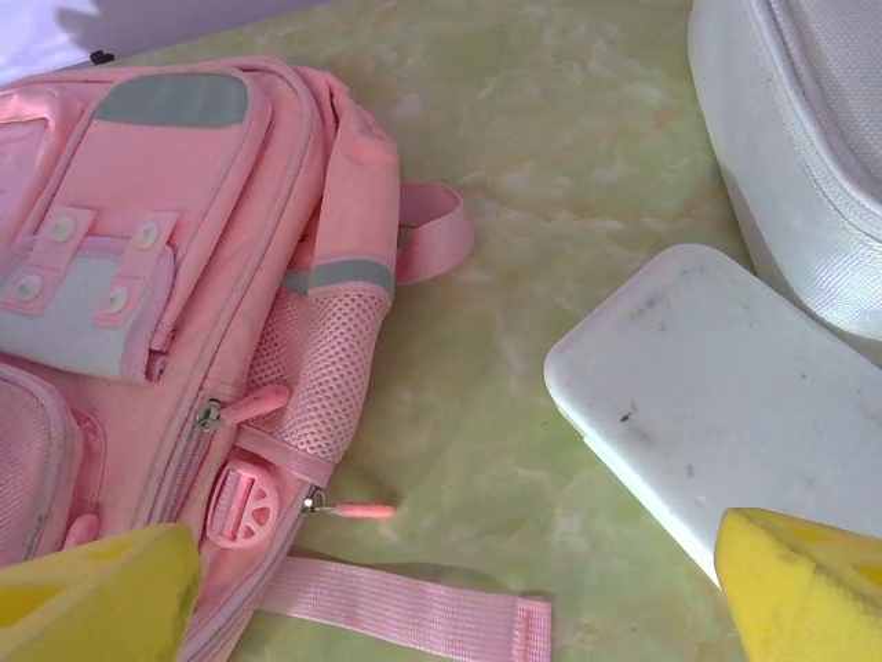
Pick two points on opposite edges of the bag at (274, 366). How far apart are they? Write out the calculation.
Physical size: about 27.2 cm
Endpoints: (274, 59), (274, 610)
Size in pixels = 610 - 59 = 551 px
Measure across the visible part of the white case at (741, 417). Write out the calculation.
Physical size: about 9.0 cm
Endpoints: (646, 506), (831, 335)
Size in pixels = sqrt((831 - 646)^2 + (506 - 335)^2) = 252 px
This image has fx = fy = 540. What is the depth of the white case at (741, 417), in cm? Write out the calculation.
Depth = focal length * physical size / size in pixels = 540 * 9.0 / 252 = 19.3 cm
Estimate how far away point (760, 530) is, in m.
0.08
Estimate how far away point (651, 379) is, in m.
0.20
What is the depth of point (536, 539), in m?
0.22
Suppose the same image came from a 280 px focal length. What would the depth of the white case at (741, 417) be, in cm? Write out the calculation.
Depth = focal length * physical size / size in pixels = 280 * 9.0 / 252 = 10.0 cm
